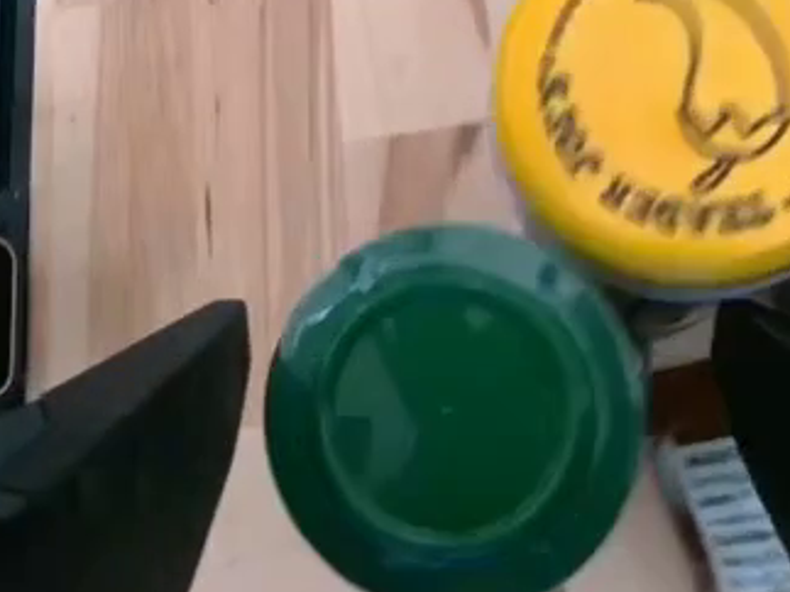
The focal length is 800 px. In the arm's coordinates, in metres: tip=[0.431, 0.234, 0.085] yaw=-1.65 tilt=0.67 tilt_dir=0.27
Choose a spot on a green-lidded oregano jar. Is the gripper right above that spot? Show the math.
Green-lidded oregano jar: at (456, 419)
Spot straight below the gripper: (492, 342)
Gap right in the picture ≈ -0.001 m
Gap up in the picture ≈ -0.010 m
Picture right, in the arm's axes = (cos(yaw), sin(yaw)) = (cos(-1.65), sin(-1.65)) = (-0.079, -0.997)
Picture up, in the arm's axes = (-sin(yaw), cos(yaw)) = (0.997, -0.079)
Move = gap right × picture right + gap up × picture up = -0.001 × (-0.079, -0.997) + (-0.010) × (0.997, -0.079) = (-0.010, 0.002) m
Target = tip + move = (0.431, 0.234) + (-0.010, 0.002) = (0.421, 0.236) m
Distance to move = √((-0.010)² + 0.002²) = 0.010 m
Lined up (within 0.02 m)? 0.010 < 0.02, so yes
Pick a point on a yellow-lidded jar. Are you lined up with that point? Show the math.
Yellow-lidded jar: at (698, 89)
Spot straight below the gripper: (492, 342)
Gap right in the picture ≈ 0.028 m
Gap up in the picture ≈ 0.027 m
Picture right, in the arm's axes = (cos(yaw), sin(yaw)) = (cos(-1.65), sin(-1.65)) = (-0.079, -0.997)
Picture up, in the arm's axes = (-sin(yaw), cos(yaw)) = (0.997, -0.079)
Move = gap right × picture right + gap up × picture up = 0.028 × (-0.079, -0.997) + 0.027 × (0.997, -0.079) = (0.025, -0.030) m
Target = tip + move = (0.431, 0.234) + (0.025, -0.030) = (0.456, 0.204) m
Distance to move = √(0.025² + (-0.030)²) = 0.039 m
Lined up (within 0.02 m)? 0.039 ≥ 0.02, so no
